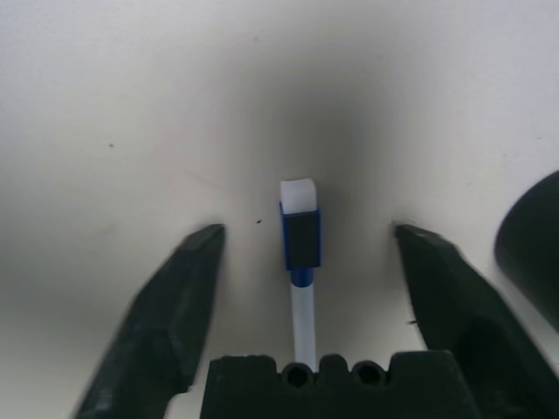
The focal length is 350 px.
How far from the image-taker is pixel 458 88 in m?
0.11

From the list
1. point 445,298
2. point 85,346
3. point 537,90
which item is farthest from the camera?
point 85,346

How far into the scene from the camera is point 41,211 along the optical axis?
119mm

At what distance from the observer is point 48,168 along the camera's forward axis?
0.11 m

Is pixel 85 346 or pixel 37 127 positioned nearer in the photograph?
pixel 37 127

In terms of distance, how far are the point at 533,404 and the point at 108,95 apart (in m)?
0.13

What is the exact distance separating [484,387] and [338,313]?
8.7 cm

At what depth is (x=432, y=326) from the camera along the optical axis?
9.7 cm

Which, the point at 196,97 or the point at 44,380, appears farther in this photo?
the point at 44,380

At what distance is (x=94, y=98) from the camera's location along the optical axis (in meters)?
0.10

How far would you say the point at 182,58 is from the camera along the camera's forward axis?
0.10 metres

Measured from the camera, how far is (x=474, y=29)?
104mm

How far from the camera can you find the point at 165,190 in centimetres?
12.0

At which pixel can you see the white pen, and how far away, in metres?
(300, 261), 0.125 metres

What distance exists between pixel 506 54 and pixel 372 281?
0.322ft

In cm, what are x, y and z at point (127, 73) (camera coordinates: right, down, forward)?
(-4.3, -4.0, 10.0)

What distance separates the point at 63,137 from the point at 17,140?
0.01m

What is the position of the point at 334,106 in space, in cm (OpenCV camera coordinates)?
(1.9, -3.4, 11.2)
